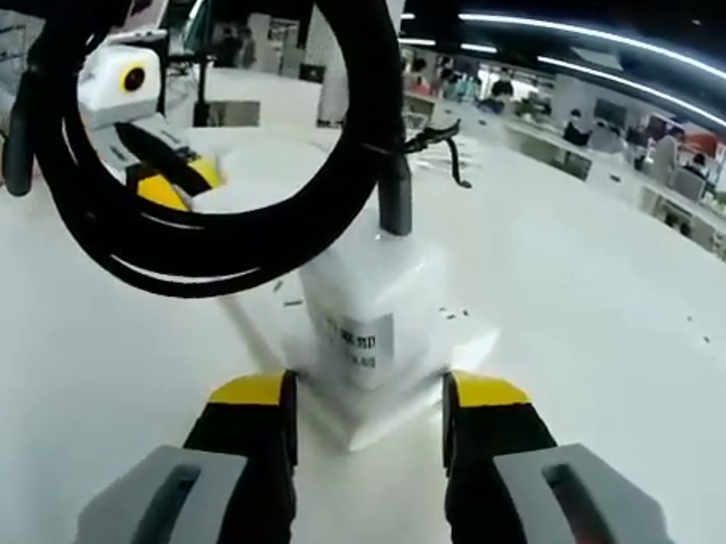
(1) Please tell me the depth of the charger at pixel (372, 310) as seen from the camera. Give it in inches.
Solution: 3.7in
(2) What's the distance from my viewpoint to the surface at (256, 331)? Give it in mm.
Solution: 165mm
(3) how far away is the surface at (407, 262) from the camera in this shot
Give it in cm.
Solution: 9.7cm
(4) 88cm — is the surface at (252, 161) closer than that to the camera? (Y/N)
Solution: Y
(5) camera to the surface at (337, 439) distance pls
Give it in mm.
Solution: 124mm
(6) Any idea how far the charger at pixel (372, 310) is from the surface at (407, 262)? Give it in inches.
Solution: 0.7in
